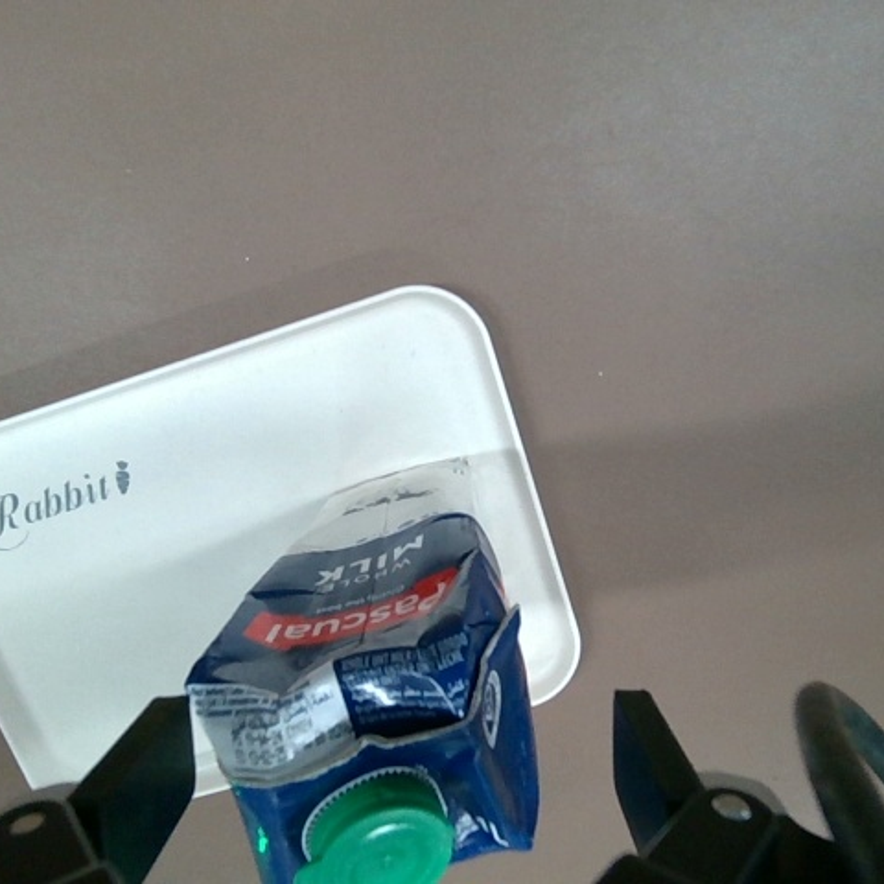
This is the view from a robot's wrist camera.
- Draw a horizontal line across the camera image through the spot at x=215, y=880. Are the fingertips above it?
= Yes.
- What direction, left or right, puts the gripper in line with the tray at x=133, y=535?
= left
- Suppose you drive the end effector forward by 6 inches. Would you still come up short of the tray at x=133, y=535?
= Yes.
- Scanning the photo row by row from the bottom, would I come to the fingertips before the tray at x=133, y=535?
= Yes.
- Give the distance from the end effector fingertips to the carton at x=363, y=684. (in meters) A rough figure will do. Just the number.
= 0.02
